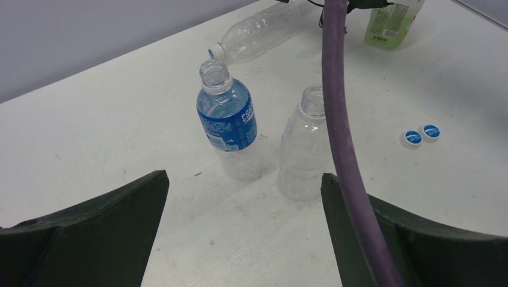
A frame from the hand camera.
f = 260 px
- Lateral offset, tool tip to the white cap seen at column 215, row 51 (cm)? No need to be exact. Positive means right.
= -7
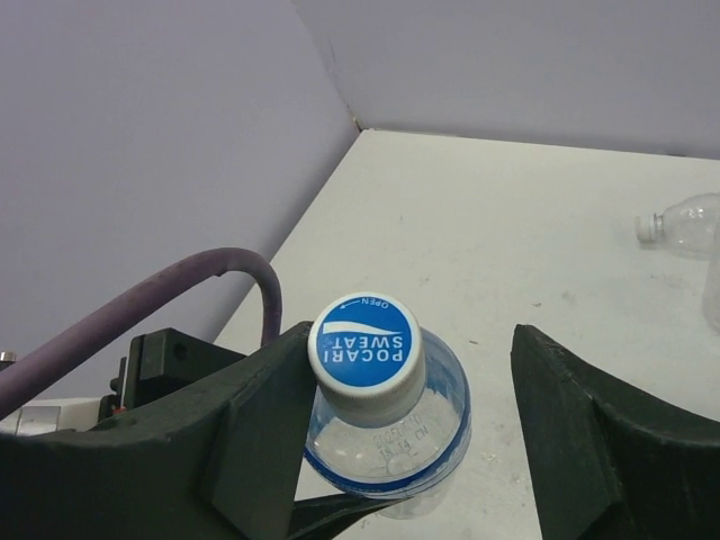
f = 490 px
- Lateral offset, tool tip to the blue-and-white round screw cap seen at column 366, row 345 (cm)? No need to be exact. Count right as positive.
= -1
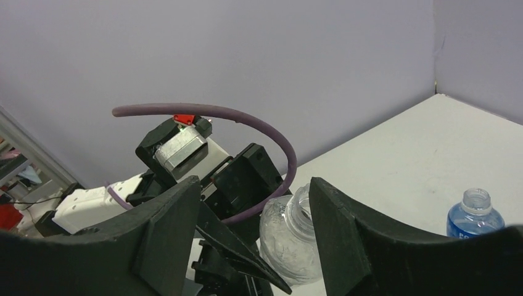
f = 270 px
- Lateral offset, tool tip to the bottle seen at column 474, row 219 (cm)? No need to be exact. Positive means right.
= 28
